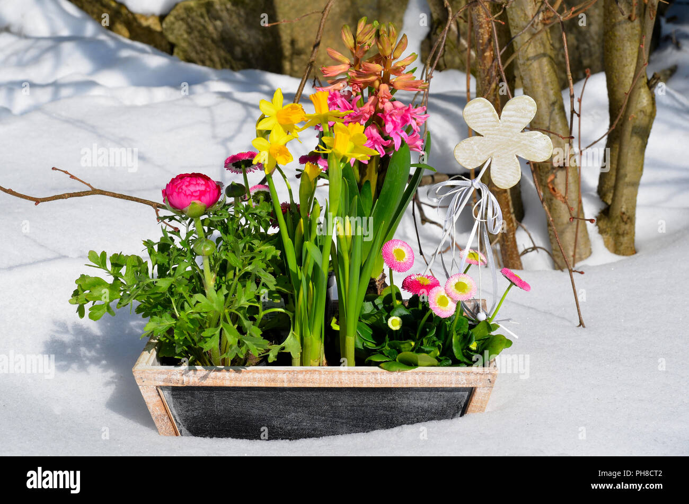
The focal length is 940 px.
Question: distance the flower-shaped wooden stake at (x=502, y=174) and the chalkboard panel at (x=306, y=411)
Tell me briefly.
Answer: Straight line: 336 mm.

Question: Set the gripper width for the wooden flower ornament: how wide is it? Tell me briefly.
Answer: 103 mm

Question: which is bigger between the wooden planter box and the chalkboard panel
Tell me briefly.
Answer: my pick is the wooden planter box

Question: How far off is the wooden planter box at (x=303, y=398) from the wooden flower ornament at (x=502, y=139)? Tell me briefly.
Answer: Somewhere around 354 mm.

